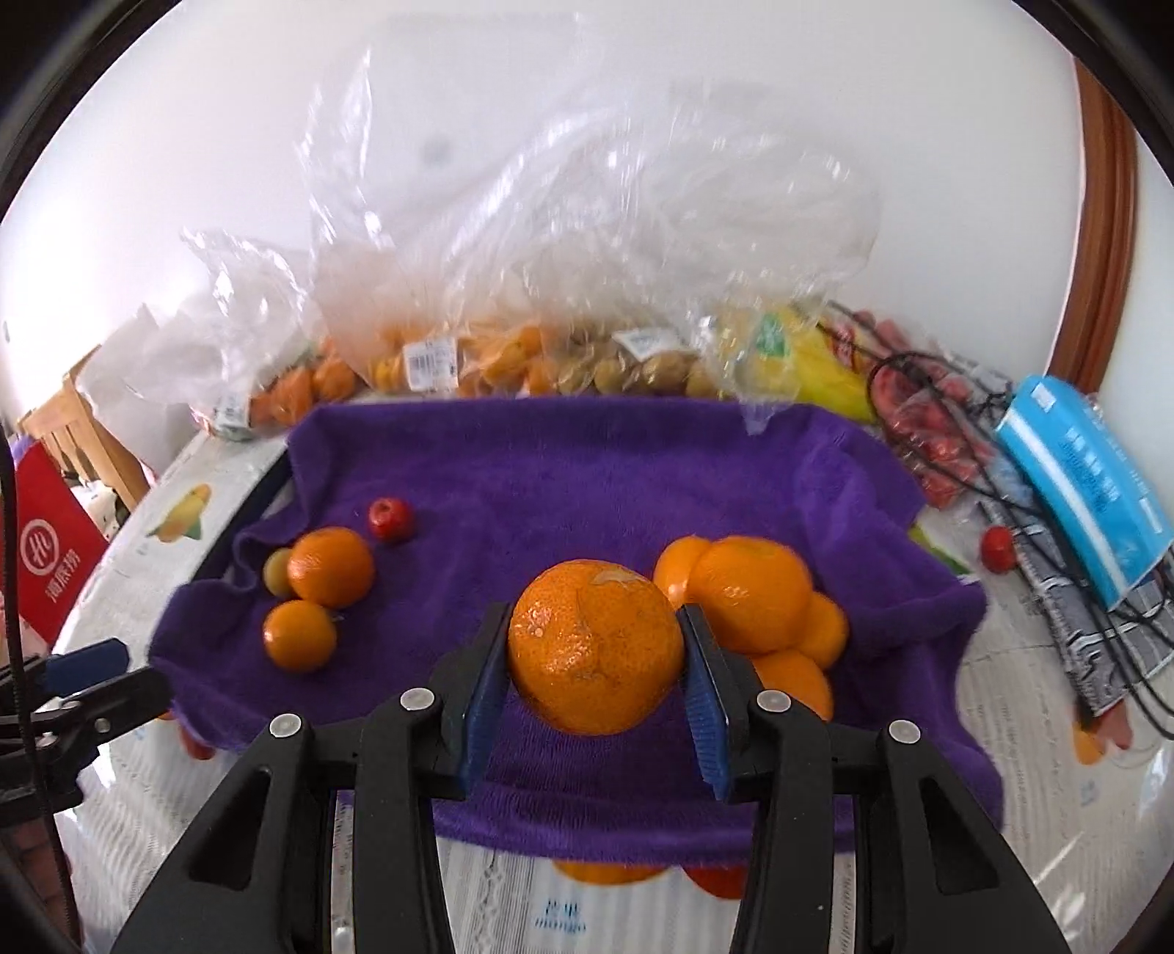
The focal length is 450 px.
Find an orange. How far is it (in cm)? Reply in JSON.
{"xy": [596, 647], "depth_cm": 8.8}
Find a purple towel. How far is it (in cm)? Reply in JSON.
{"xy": [515, 488], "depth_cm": 24.4}
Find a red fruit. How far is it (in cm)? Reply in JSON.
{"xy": [389, 518], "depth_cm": 20.9}
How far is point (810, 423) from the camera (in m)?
0.227
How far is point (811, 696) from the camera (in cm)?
11.7
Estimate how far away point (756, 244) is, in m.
0.202
